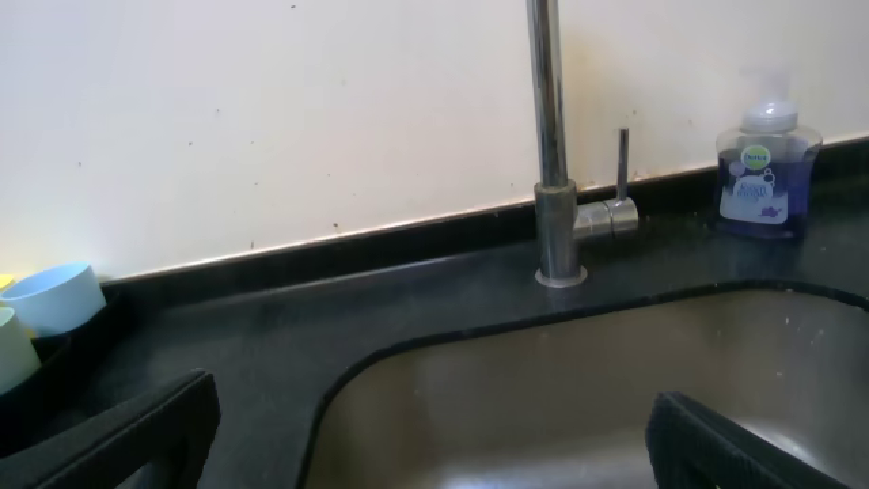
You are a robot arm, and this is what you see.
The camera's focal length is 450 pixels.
What lateral offset do the fingertips have to make up to be aligned with the faucet in mm?
right 120
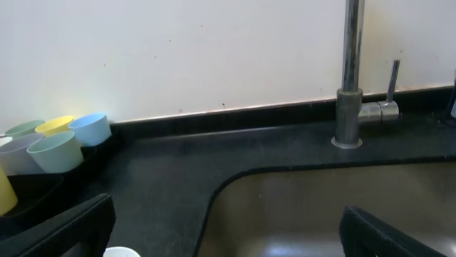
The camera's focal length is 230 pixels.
What lateral offset do the fingertips have to make up to be aligned with the faucet in mm?
right 197
